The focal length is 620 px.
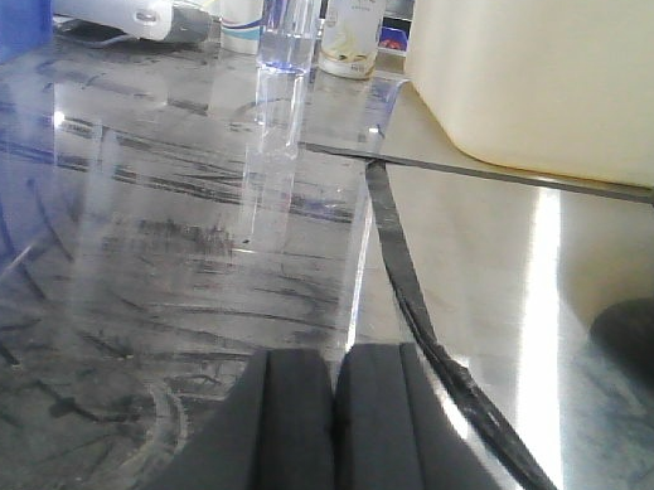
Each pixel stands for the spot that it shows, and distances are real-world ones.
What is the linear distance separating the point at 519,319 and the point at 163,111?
32.7cm

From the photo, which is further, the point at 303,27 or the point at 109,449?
the point at 303,27

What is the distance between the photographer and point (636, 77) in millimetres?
471

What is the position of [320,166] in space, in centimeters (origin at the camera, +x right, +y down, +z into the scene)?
(-0.4, -5.6, 44.7)

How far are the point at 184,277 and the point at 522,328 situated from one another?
6.32 inches

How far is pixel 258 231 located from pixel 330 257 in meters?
0.04

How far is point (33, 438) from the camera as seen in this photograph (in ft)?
0.63

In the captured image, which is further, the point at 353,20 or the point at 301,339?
the point at 353,20

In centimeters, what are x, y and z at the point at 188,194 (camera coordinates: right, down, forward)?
(-8.1, -2.9, 36.3)

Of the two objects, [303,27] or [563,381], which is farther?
[303,27]

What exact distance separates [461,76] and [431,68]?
5.05 inches

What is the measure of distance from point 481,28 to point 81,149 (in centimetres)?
31.2

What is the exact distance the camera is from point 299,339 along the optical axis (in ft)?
0.85

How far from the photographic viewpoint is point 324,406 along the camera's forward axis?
9.3 cm

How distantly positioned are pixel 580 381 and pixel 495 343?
38 mm

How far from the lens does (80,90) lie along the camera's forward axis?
1.636 ft

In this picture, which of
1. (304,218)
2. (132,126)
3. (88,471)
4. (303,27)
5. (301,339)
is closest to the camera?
(88,471)

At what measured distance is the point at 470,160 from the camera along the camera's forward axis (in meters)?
0.52

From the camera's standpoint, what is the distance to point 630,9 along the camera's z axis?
1.457ft

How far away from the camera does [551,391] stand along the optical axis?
0.26 meters

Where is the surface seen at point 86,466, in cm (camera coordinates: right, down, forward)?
(-7.1, 6.6, 18.6)

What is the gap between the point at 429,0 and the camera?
0.69m

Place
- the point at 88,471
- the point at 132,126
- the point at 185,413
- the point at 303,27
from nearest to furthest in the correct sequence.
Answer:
the point at 88,471 → the point at 185,413 → the point at 132,126 → the point at 303,27
